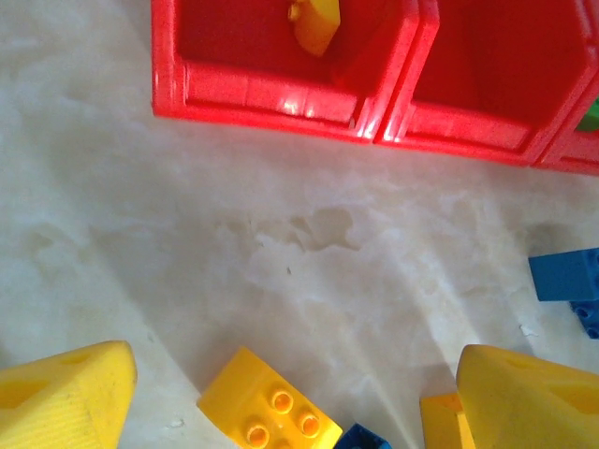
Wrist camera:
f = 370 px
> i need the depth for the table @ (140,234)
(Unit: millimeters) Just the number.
189
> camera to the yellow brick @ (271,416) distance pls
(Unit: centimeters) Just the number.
15.5
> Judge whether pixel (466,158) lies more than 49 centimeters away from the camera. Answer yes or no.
No
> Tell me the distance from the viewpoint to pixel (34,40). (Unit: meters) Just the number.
0.194
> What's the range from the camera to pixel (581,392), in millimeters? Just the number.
71
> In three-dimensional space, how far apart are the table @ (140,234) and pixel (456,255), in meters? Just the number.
0.198
